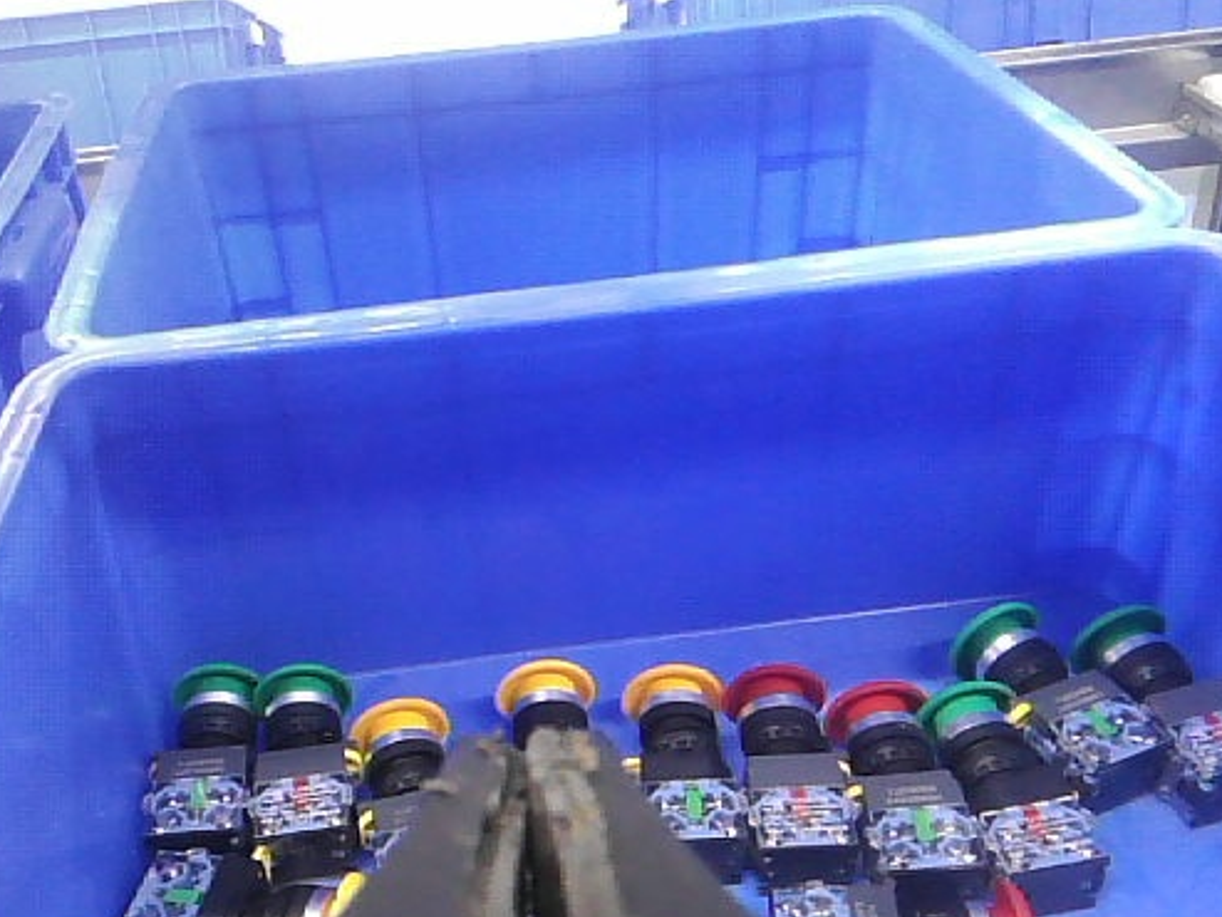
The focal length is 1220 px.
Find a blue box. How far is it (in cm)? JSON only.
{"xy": [623, 157], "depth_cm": 69.1}
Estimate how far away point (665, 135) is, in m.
0.69
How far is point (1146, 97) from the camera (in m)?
1.06
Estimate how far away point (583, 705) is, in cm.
45.2
